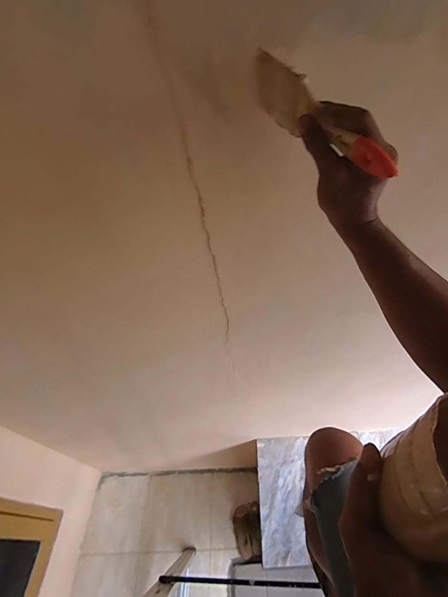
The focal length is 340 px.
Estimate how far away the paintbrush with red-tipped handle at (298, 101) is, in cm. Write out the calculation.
Edges: (257, 52), (395, 177)
Physical span ≈ 19.4 cm
Apparent span = √((395 − 257)² + (177 − 52)²) = 186 px
Depth = focal length × physical span ÷ apparent span = 340 × 19.4 ÷ 186 = 35.5 cm
